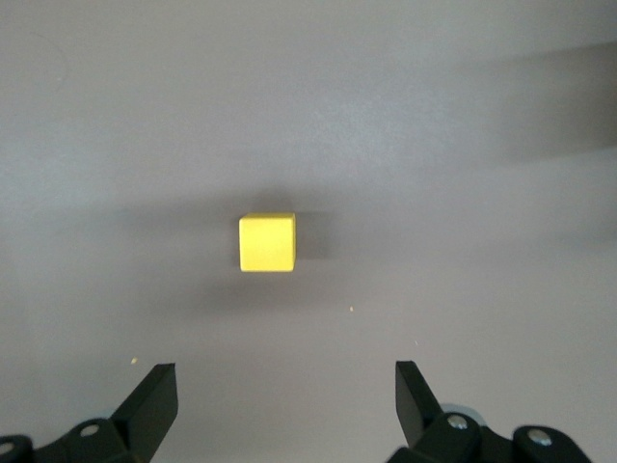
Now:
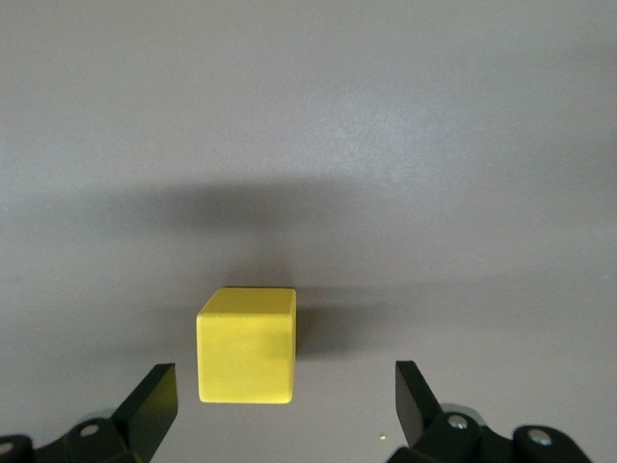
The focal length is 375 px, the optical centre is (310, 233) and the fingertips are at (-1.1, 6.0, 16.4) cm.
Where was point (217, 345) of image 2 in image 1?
[251, 236]
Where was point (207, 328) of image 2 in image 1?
[246, 226]
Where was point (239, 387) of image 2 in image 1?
[263, 261]
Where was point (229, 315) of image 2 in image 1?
[259, 219]
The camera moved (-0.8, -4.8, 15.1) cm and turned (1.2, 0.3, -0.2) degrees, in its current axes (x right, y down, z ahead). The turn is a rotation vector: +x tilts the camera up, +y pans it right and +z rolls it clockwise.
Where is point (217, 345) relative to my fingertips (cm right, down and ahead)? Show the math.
In image 1: (251, 236)
Lens distortion: small
With the camera's turn undone = (251, 236) rotated by (-1.2, -0.3, 0.2) degrees = (249, 244)
Parallax in y = 244 − 345 = -101 px
Pixels from centre = 244 − 233 = 11 px
Depth = (focal length × move down − pixels from centre × move ahead) ÷ parallax = (375 × (-4.8) − 11 × 15.1) ÷ (-101) = (-1800 − 166.1) ÷ (-101) = -1966.1 ÷ (-101) = 19.5 cm
Right of the camera = (x − centre x) × depth ÷ focal length = (217 − 310) × 19.5 ÷ 375 = -4.8 cm
Down from the camera = (y − centre y) × depth ÷ focal length = (345 − 233) × 19.5 ÷ 375 = 5.8 cm
From the fingertips = (right, down, depth) − fingertips = (-4.8, 5.8, 19.5) − (-1.1, 6.0, 16.4) = (-3.7, -0.2, 3.1) cm
Between the fingers? no
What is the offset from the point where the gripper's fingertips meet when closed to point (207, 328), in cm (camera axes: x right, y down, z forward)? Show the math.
In image 1: (246, 226)
Lens distortion: small
With the camera's turn undone = (246, 226) rotated by (-1.2, -0.3, 0.2) degrees = (244, 234)
Parallax in y = 234 − 328 = -94 px
Pixels from centre = 234 − 233 = 1 px
Depth = (focal length × move down − pixels from centre × move ahead) ÷ parallax = (375 × (-4.8) − 1 × 15.1) ÷ (-94) = (-1800 − 15.1) ÷ (-94) = -1815.1 ÷ (-94) = 19.3 cm
Right of the camera = (x − centre x) × depth ÷ focal length = (207 − 310) × 19.3 ÷ 375 = -5.3 cm
Down from the camera = (y − centre y) × depth ÷ focal length = (328 − 233) × 19.3 ÷ 375 = 4.9 cm
From the fingertips = (right, down, depth) − fingertips = (-5.3, 4.9, 19.3) − (-1.1, 6.0, 16.4) = (-4.2, -1.1, 2.9) cm
Between the fingers? no
